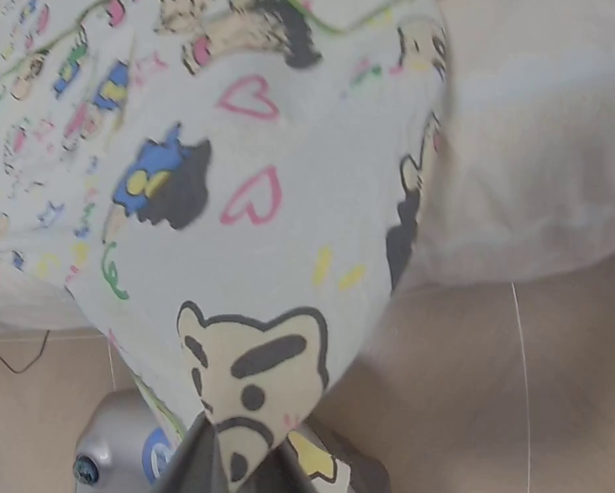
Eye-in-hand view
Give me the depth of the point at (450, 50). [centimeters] 13.6 centimeters
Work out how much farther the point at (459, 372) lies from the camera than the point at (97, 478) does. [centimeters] 16.3 centimeters
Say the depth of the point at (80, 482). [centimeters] 34.2 centimeters
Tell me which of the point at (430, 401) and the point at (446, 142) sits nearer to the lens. the point at (446, 142)
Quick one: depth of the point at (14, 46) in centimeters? 21.7 centimeters
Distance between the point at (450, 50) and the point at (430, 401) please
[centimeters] 50.8 centimeters
